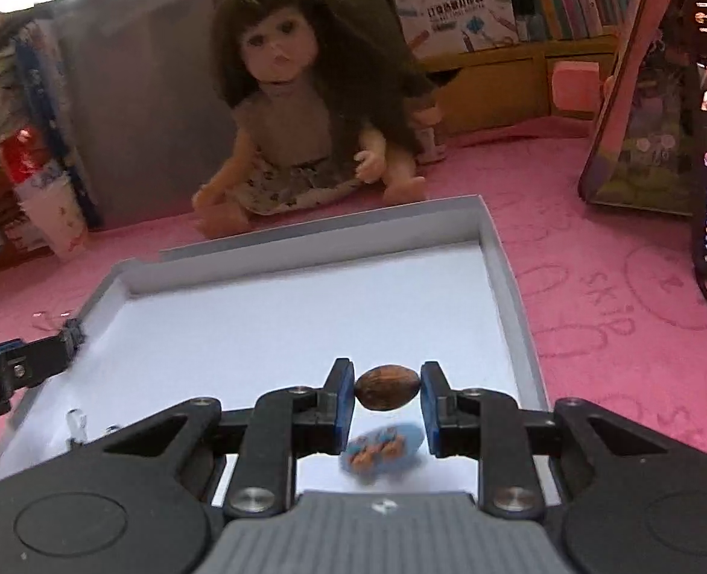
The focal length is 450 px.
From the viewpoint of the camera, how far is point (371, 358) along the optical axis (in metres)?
0.240

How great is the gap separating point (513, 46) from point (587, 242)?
0.244m

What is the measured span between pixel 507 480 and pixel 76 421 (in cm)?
28.2

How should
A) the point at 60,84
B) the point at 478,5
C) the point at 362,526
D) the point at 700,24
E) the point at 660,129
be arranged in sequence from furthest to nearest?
the point at 60,84, the point at 478,5, the point at 660,129, the point at 700,24, the point at 362,526

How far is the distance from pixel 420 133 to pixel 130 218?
1.214 ft

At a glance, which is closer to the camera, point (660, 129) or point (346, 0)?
point (660, 129)

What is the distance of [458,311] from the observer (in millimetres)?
250

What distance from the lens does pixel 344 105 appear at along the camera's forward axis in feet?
1.198

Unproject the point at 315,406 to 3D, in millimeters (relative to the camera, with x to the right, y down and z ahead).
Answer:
(-9, 27, 101)

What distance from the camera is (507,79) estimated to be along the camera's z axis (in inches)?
15.80

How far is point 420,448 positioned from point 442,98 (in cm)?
35.3

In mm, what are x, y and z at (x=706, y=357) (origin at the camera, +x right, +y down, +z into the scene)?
(175, 38, 172)

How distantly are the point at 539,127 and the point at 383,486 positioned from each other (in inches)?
15.02

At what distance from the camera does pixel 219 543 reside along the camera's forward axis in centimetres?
4.9

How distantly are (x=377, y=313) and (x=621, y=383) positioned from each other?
0.469 feet

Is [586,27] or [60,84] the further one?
[60,84]

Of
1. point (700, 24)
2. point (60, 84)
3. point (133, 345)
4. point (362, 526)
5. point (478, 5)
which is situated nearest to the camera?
point (362, 526)

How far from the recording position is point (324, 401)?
10.2 centimetres

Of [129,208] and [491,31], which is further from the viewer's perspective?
[129,208]

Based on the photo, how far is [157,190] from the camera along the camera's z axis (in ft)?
1.648

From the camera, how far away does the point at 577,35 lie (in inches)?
14.84

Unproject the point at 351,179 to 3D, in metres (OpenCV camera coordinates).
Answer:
(-0.002, -0.094, 0.387)

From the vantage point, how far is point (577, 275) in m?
0.248
